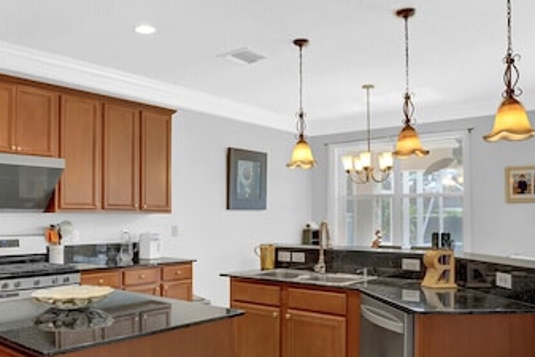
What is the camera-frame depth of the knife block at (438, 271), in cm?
320.9
